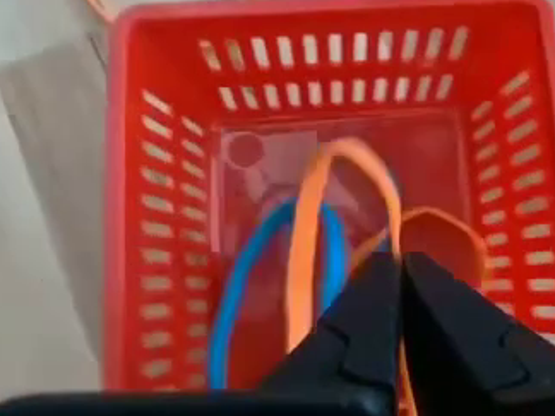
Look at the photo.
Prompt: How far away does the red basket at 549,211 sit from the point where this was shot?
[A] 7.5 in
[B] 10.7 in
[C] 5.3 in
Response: C

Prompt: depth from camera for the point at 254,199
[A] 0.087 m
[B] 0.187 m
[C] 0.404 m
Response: B

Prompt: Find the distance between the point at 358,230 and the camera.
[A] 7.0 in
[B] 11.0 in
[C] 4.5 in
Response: A

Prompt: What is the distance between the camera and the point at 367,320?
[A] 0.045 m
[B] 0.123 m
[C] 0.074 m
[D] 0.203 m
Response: C

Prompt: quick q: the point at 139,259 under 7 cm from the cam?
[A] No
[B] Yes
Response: A

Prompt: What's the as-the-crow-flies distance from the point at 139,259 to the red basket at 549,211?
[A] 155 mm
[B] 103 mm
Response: B

